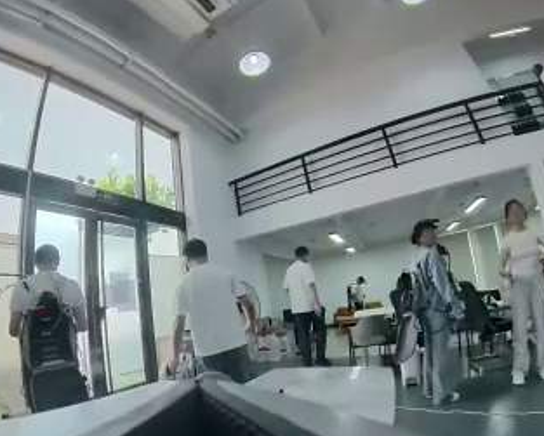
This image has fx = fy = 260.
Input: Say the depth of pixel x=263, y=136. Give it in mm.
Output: Estimated at 5471 millimeters.
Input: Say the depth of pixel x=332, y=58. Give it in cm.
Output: Around 502.0 centimeters.
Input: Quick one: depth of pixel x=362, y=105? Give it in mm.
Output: Pixel x=362, y=105 sits about 4643 millimeters away.
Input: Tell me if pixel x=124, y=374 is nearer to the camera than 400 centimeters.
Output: Yes.
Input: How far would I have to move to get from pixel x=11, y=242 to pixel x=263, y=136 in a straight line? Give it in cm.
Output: ~478.3 centimeters
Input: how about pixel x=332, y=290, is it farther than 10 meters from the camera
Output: No.
